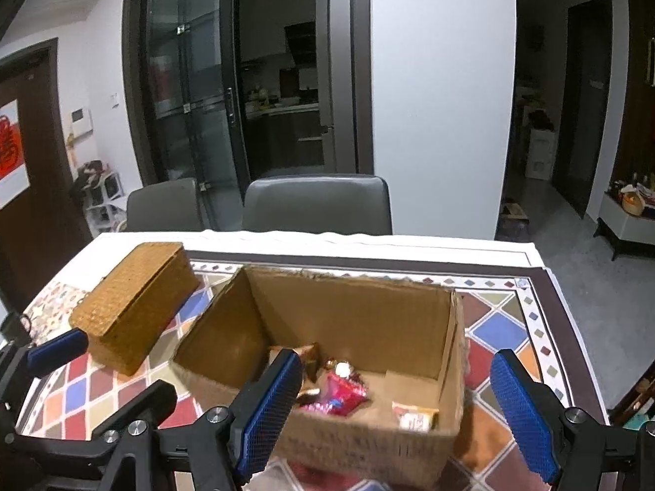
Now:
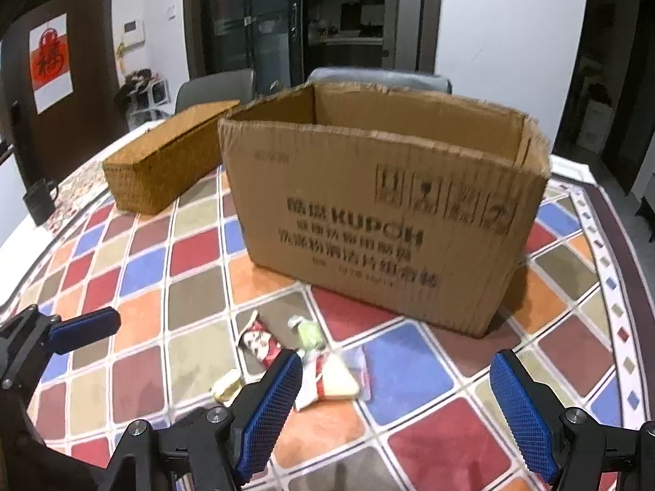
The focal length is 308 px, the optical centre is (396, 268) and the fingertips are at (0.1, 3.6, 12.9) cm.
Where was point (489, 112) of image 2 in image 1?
[416, 290]
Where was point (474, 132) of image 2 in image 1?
[404, 310]
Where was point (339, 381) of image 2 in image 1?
out of view
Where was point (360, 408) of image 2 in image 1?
out of view
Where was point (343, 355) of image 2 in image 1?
out of view
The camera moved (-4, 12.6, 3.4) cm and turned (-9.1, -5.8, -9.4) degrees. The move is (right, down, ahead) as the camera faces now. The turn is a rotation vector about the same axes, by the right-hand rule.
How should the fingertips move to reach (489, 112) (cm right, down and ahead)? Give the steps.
In image 1: (416, 290)
Lens distortion: too large to triangulate
Estimated depth ≈ 25.0 cm
Right of the camera ≈ 8.6 cm
Down from the camera ≈ -14.5 cm
Offset = (right, down, depth) - fingertips = (8.6, -14.5, 25.0) - (0.1, 3.6, 12.9) = (8.5, -18.1, 12.1) cm
Between the fingers? no
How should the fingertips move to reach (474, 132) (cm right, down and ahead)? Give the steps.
In image 1: (404, 310)
Lens distortion: too large to triangulate
Estimated depth ≈ 26.8 cm
Right of the camera ≈ 7.6 cm
Down from the camera ≈ -13.0 cm
Offset = (right, down, depth) - fingertips = (7.6, -13.0, 26.8) - (0.1, 3.6, 12.9) = (7.5, -16.6, 13.9) cm
Between the fingers? no
